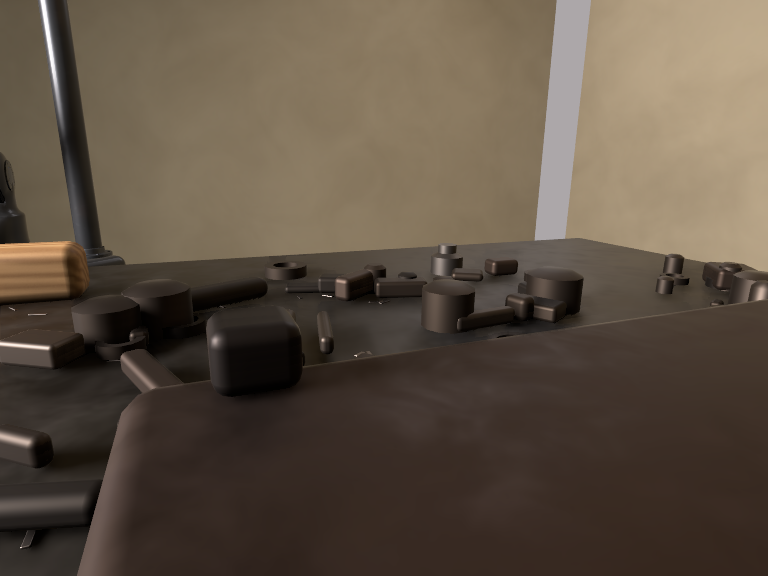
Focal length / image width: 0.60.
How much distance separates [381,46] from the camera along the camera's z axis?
2.607m

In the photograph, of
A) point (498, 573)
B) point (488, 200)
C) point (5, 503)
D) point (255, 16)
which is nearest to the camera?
point (498, 573)

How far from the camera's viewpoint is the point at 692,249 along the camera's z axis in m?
2.159

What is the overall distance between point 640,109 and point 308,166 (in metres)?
1.731

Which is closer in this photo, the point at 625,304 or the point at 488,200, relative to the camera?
the point at 625,304

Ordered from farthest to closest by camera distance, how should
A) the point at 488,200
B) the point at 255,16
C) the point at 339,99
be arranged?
the point at 488,200
the point at 339,99
the point at 255,16

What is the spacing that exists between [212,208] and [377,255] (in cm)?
178.1

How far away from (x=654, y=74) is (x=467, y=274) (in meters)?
2.152

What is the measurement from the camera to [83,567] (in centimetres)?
15.8

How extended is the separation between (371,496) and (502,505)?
0.050m

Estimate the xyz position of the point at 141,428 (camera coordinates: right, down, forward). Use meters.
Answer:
(-0.117, 0.068, 0.228)

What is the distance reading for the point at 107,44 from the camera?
7.062ft

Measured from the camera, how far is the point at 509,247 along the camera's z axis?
3.599 feet

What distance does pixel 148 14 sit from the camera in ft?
7.159

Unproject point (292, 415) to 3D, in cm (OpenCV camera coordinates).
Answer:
(-4.7, 6.5, 24.0)

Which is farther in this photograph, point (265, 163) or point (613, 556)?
point (265, 163)

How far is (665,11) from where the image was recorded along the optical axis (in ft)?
7.164

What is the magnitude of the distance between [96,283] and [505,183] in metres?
2.776

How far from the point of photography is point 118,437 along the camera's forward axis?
0.762ft

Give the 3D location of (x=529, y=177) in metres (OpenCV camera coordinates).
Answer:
(0.980, -0.744, 3.174)

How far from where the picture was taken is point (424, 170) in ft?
9.446

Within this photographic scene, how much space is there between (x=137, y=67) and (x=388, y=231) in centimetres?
152.9

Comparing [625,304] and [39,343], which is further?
[625,304]
